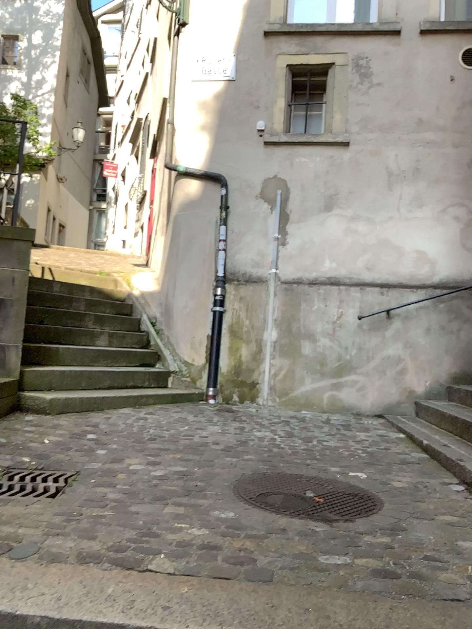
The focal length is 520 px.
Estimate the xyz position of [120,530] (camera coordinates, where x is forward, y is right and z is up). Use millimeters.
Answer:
(1922, -427, -800)

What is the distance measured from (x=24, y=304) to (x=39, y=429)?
125 centimetres

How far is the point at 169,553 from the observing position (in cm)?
176

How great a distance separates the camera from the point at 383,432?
4062 millimetres

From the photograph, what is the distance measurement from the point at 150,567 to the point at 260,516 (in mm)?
631

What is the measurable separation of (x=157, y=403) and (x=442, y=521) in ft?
10.0

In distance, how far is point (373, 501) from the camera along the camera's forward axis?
2.43 metres

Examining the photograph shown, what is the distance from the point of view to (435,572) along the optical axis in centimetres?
175

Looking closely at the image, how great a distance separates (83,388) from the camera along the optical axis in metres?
4.40

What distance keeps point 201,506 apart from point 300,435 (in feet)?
5.69

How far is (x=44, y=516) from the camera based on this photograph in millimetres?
2029

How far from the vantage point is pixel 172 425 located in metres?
3.99

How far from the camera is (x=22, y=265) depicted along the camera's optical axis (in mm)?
4188

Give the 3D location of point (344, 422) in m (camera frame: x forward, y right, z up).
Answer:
(4.42, 0.90, -0.93)

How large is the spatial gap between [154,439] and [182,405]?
55.6 inches

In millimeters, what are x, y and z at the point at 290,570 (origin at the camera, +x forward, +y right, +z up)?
(1701, 172, -836)

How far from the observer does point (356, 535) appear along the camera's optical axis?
2016 millimetres
